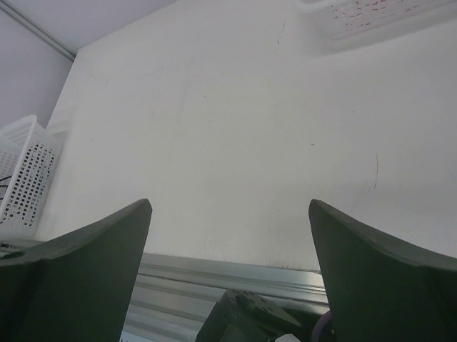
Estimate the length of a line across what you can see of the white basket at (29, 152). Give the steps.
True span: about 32.5 cm
Edges: (29, 115), (29, 237)
Apparent span = 237 - 115 = 122 px
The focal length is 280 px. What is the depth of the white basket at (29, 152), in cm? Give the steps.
Distance = focal length * true span / apparent span = 280 * 32.5 / 122 = 74.6 cm
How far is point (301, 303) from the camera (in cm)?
35.1
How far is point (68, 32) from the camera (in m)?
0.995
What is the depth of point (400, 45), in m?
0.443
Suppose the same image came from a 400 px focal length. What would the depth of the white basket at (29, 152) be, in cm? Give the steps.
Distance = focal length * true span / apparent span = 400 * 32.5 / 122 = 106.6 cm
